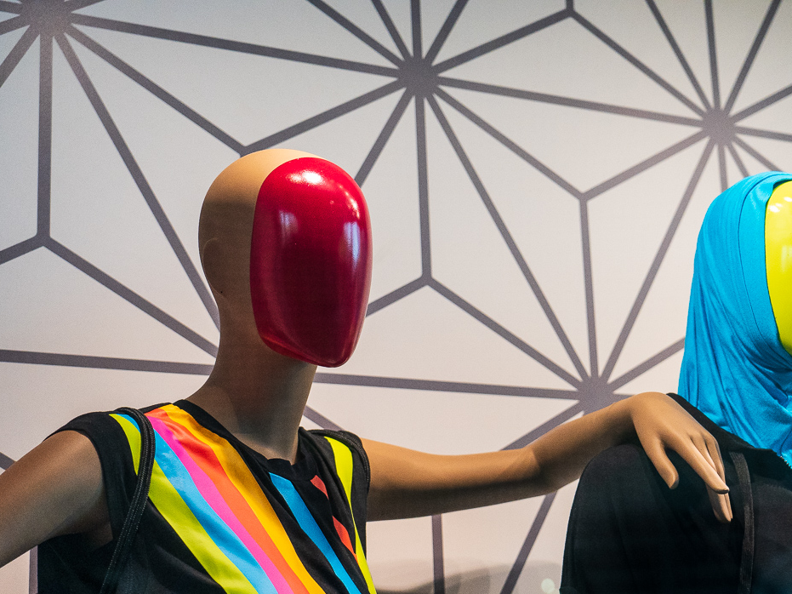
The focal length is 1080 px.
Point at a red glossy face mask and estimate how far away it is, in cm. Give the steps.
Pixel: (309, 261)
Edge pixels: (307, 157), (311, 363)
Size in pixels = √((311 − 307)² + (363 − 157)²) = 206 px
True size ≈ 20.1 cm
Distance from the camera = focal length × true size / size in pixels = 1080 × 20.1 / 206 = 105.4 cm
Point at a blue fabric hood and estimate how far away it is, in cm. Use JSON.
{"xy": [746, 335], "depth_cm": 121.6}
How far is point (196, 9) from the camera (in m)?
1.47
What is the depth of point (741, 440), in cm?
121.2
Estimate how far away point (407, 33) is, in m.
1.59
